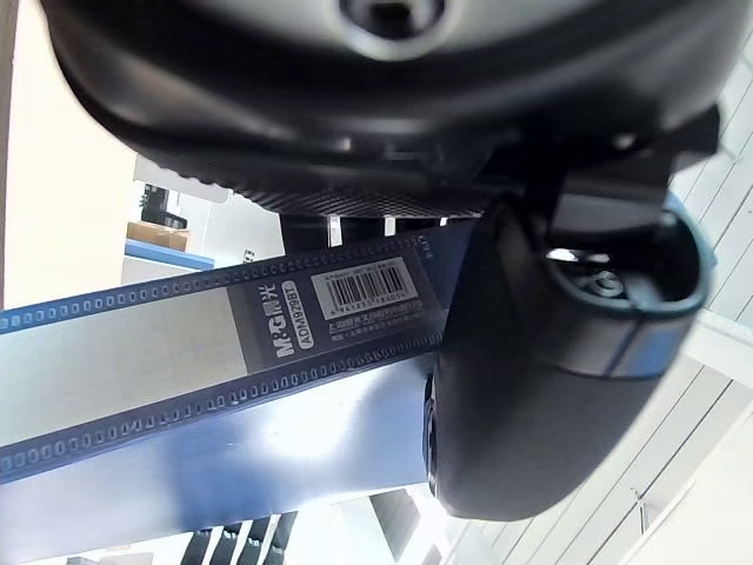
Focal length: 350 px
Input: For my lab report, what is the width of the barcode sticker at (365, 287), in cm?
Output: 1.1 cm
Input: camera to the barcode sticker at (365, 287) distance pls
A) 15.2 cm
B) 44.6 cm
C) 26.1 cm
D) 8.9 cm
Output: D) 8.9 cm
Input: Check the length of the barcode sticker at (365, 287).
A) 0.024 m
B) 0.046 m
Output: A) 0.024 m
